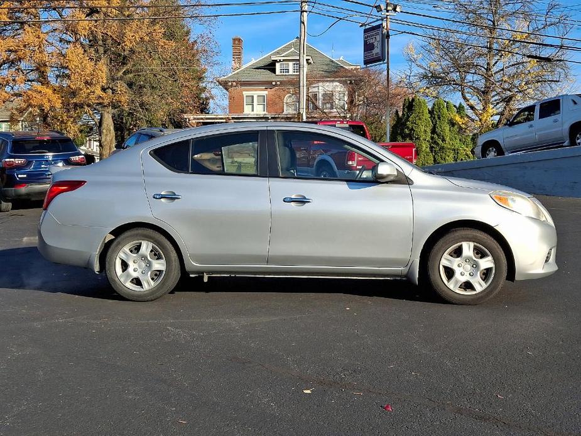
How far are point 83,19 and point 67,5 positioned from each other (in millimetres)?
1821

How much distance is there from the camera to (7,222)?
12.5m

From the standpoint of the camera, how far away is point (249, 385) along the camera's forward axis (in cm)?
395

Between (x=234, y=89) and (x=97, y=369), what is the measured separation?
147ft

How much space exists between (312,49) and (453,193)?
44.2m

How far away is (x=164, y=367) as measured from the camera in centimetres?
427

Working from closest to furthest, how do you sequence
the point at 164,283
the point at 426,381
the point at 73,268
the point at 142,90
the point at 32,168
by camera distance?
the point at 426,381
the point at 164,283
the point at 73,268
the point at 32,168
the point at 142,90

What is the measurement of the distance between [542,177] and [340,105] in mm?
25705

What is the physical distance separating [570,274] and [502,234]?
1973 mm

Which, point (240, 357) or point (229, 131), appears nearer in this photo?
point (240, 357)

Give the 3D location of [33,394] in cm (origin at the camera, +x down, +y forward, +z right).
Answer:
(109, 384, -159)

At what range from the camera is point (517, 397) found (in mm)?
3729

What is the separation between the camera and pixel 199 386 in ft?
12.9

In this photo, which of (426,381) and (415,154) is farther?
(415,154)

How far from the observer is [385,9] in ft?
102

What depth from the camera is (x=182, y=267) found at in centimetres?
607

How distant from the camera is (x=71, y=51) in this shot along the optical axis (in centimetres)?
2645

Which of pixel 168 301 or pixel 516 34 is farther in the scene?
pixel 516 34

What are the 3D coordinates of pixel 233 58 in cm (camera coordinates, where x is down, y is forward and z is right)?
(-1408, 5456, -503)

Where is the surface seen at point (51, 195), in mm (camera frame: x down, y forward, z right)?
(-225, 6078, -2342)

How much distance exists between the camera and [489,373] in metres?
4.12

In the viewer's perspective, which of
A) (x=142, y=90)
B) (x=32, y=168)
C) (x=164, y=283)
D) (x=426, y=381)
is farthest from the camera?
(x=142, y=90)

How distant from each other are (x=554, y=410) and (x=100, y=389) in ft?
8.97
